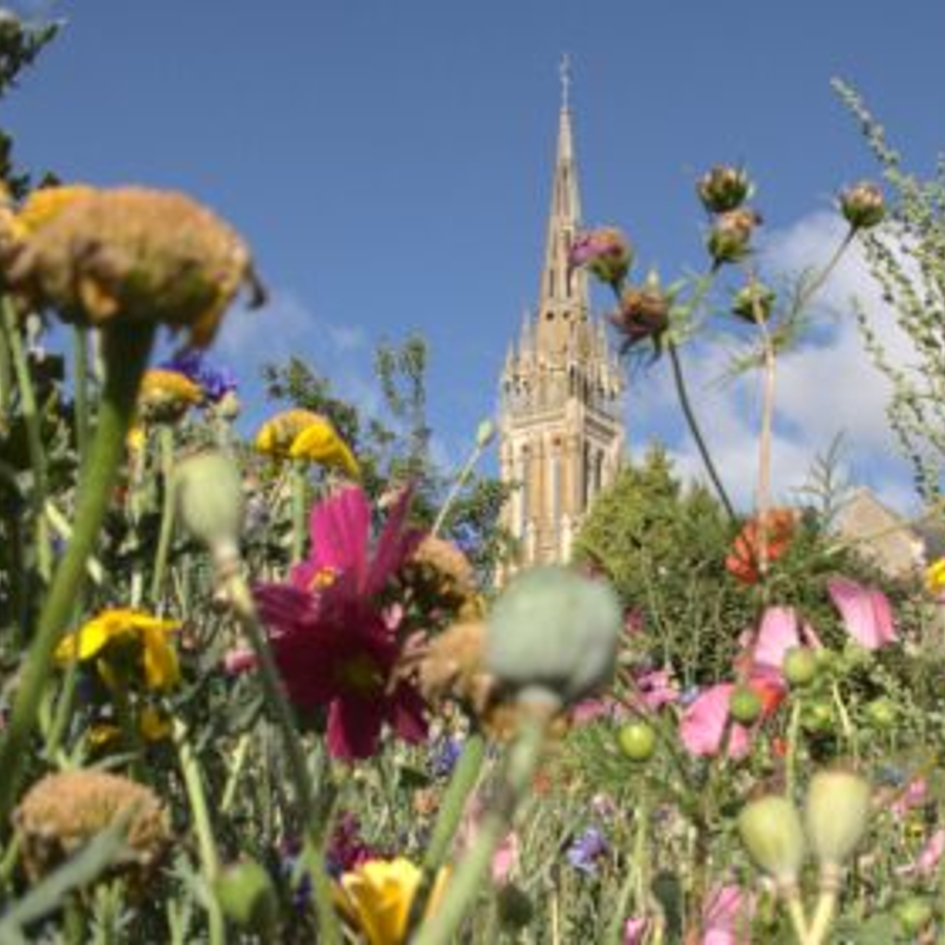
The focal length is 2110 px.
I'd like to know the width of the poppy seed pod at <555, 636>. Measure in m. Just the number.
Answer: 0.030
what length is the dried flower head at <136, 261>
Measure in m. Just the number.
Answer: 0.051
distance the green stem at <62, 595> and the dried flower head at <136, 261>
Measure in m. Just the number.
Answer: 0.078
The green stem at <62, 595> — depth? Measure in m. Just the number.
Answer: 0.474
